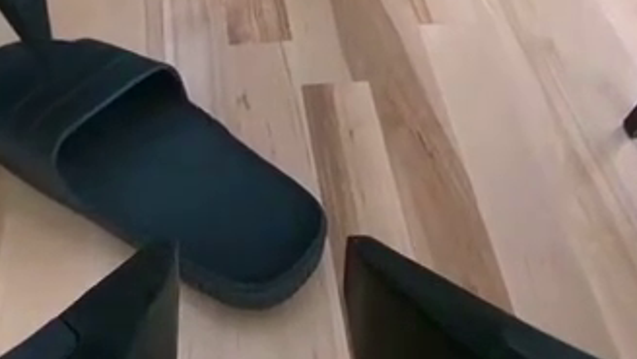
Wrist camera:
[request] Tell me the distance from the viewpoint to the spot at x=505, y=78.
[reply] 16.9in
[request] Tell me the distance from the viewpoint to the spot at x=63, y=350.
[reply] 2.5in
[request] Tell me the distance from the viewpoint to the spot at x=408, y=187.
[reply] 14.8in
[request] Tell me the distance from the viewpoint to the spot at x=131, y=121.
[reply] 13.4in
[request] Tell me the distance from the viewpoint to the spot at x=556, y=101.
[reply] 16.6in
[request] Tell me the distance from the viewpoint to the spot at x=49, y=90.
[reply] 12.5in
